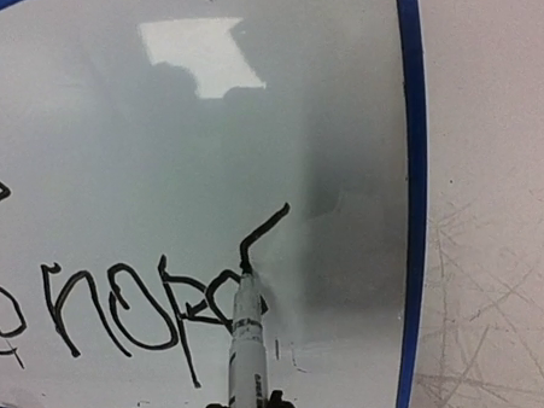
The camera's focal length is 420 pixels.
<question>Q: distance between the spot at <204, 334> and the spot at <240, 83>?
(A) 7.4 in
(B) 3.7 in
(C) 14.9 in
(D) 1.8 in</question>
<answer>B</answer>
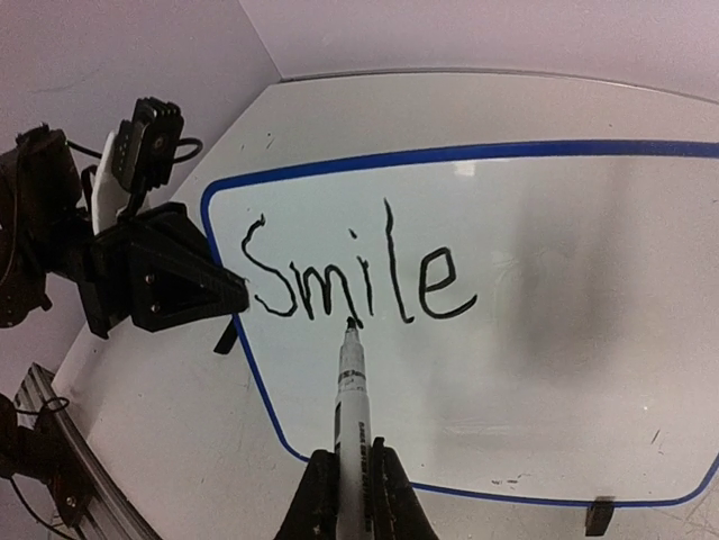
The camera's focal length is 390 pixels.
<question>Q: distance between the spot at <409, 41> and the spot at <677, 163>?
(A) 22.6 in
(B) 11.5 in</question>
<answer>A</answer>
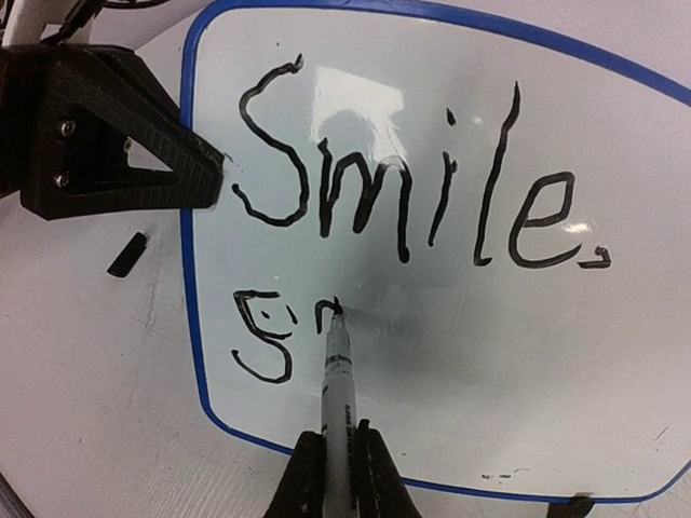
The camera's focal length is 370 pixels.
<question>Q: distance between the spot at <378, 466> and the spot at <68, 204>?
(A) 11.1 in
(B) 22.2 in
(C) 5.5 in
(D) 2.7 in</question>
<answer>C</answer>
